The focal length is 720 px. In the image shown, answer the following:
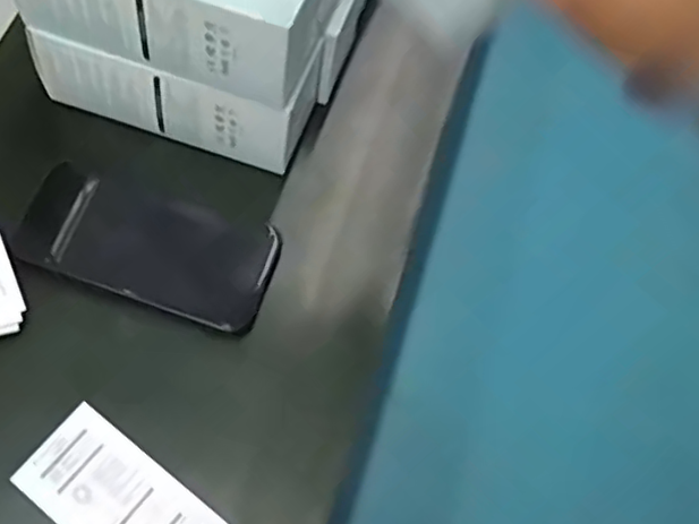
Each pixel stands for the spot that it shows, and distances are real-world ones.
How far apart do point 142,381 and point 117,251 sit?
0.080m

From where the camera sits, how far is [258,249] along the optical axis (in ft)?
1.372

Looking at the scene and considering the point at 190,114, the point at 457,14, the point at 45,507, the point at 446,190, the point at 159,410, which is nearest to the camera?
the point at 457,14

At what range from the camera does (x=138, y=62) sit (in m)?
0.404

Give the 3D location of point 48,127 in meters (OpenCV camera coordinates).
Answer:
(-0.192, -0.086, 0.442)

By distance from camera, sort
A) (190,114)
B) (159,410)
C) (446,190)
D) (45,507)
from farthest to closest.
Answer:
1. (446,190)
2. (190,114)
3. (159,410)
4. (45,507)

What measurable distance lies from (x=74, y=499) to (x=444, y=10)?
10.98 inches

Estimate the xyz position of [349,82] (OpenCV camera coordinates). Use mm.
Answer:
(-3, -112, 473)

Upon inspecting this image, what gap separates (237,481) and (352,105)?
0.247 m

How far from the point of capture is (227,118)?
1.388 ft

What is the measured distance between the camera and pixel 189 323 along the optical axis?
0.394m

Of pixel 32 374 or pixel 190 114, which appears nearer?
pixel 32 374

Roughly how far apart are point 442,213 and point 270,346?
0.431 m

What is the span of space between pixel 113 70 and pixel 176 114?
0.044 metres

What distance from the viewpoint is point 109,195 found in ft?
1.371

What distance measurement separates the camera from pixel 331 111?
1.561ft

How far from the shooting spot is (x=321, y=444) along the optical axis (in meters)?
0.381

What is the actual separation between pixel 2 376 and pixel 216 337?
118 millimetres

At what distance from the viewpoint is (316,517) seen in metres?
0.361

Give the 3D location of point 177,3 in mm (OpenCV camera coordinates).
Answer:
(-87, -127, 361)

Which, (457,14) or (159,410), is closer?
(457,14)

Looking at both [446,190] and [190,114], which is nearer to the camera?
[190,114]

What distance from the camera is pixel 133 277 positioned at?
0.398 meters
